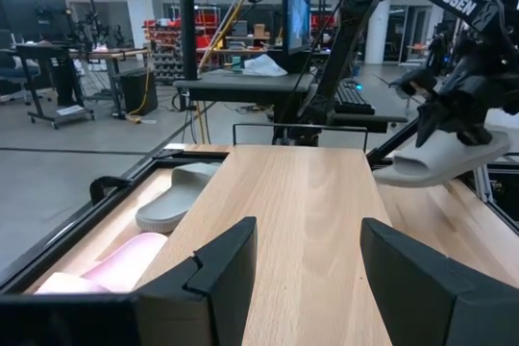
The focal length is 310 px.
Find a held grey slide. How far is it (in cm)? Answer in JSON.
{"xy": [440, 159], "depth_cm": 50.5}
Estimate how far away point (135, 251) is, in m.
0.436
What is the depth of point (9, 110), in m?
4.018
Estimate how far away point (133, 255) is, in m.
0.431
